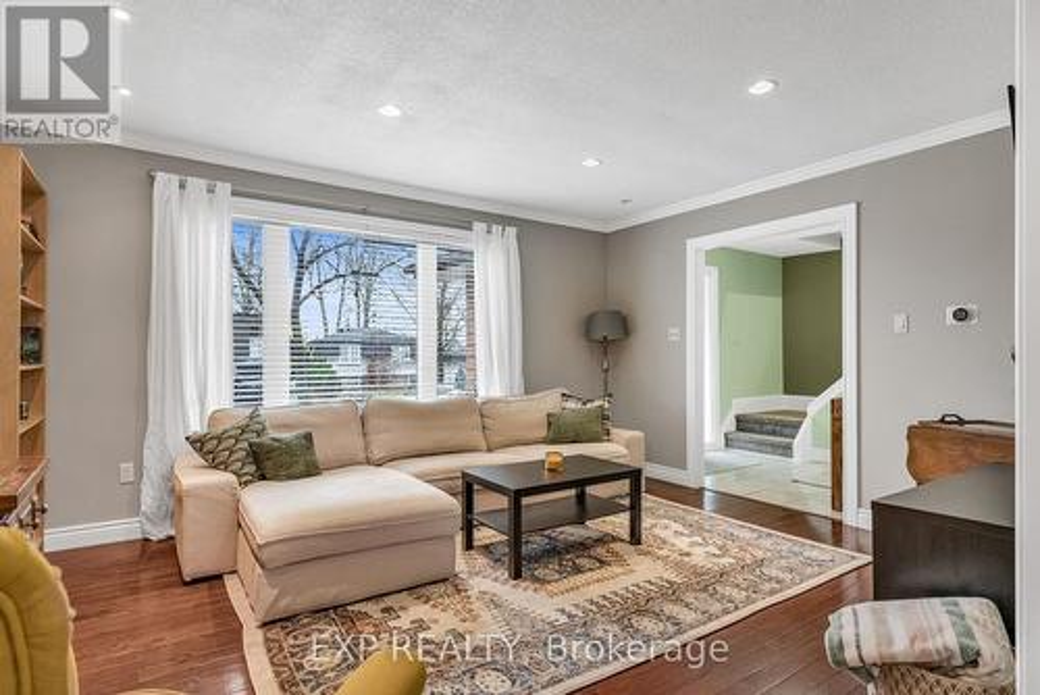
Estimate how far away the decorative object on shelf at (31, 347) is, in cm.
317.2
